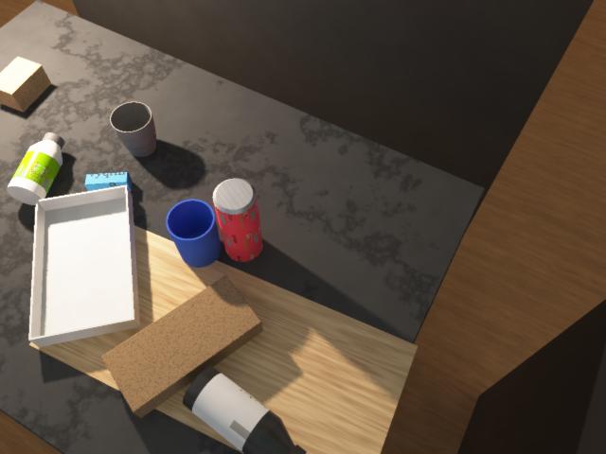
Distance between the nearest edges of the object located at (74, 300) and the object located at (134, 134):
6.8 centimetres
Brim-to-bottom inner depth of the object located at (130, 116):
6.3 centimetres
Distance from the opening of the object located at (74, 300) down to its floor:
2.6 centimetres
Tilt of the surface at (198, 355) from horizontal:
0°
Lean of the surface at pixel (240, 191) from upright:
90°
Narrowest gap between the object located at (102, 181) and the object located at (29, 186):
4.9 centimetres
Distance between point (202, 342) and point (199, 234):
17.7 centimetres
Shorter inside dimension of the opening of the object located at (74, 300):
12.4 centimetres
